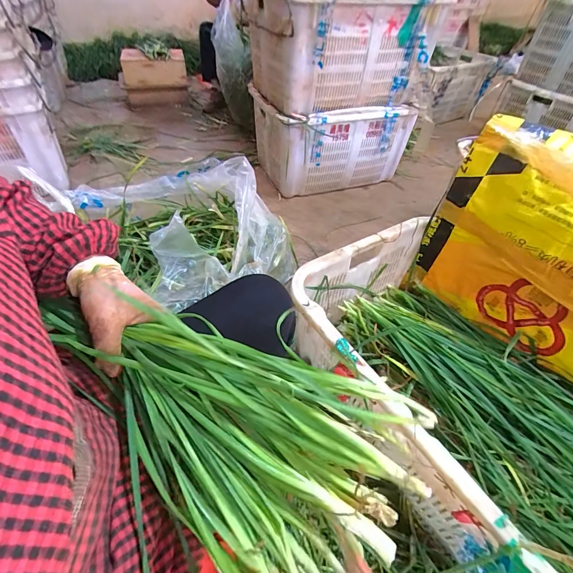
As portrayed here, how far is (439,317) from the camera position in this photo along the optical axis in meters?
0.835

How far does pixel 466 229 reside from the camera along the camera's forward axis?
0.742 meters

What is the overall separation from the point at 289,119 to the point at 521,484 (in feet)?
4.101

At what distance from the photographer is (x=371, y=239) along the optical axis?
0.745 metres

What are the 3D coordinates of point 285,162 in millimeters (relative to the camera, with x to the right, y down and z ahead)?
(-9, -556, 1436)

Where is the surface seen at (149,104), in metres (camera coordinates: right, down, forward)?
(-0.977, -1.292, 2.251)

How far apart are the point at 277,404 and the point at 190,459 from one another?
86 millimetres

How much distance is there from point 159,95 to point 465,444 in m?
2.637

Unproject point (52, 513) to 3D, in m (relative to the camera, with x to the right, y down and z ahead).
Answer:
(-0.131, 0.127, 0.180)

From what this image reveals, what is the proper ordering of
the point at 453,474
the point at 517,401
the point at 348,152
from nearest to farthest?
the point at 453,474 → the point at 517,401 → the point at 348,152

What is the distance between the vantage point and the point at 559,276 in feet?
2.061

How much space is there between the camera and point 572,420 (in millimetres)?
617

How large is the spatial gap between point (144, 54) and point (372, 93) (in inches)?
68.85

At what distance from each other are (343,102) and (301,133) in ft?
0.676

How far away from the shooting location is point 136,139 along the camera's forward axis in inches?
74.23

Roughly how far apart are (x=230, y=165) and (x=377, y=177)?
1147 millimetres

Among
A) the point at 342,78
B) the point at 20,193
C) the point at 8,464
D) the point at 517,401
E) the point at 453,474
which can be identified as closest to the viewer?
the point at 8,464

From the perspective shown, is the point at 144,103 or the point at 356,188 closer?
the point at 356,188

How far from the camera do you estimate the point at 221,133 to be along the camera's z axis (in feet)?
6.827

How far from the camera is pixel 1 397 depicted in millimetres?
171

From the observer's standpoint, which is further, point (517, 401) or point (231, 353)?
point (517, 401)

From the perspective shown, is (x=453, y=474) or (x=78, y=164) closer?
(x=453, y=474)

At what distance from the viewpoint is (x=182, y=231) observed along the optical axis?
0.655 meters
